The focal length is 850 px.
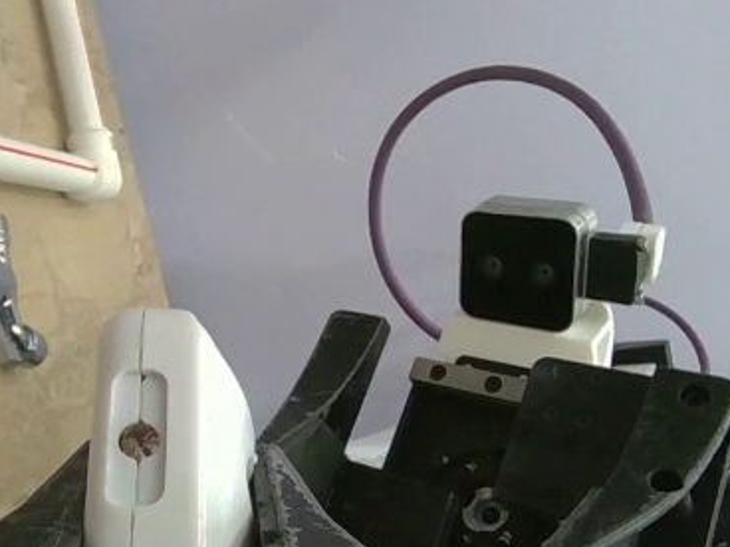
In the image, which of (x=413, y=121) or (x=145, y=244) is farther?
(x=413, y=121)

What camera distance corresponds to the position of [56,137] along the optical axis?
0.570m

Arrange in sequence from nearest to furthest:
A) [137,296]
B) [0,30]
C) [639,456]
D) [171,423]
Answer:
[171,423]
[639,456]
[0,30]
[137,296]

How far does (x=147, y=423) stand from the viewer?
10.4 cm

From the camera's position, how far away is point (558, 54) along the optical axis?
2.478 ft

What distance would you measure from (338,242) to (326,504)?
1.697 feet

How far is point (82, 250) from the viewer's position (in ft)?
1.887

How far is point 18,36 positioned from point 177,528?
53.0cm

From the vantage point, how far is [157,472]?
99 millimetres

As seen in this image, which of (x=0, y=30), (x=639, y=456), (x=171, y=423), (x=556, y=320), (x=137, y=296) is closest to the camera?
(x=171, y=423)

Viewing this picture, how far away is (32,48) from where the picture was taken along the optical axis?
56.1 centimetres

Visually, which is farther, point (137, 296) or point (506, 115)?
point (506, 115)

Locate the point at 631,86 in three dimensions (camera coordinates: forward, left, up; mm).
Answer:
(757, -216, 154)

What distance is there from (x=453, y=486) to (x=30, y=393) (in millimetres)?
277

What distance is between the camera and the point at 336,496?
28.3cm

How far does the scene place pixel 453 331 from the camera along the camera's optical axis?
0.320m

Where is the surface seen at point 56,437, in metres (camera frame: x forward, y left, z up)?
(0.476, 0.181, -0.096)

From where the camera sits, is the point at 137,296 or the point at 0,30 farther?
the point at 137,296

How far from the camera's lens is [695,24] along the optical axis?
748mm

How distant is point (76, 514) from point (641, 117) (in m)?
0.727

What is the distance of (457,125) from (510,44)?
0.079m

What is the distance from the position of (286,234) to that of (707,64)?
0.375 meters

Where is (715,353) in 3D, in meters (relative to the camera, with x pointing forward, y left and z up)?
(0.785, -0.297, -0.071)
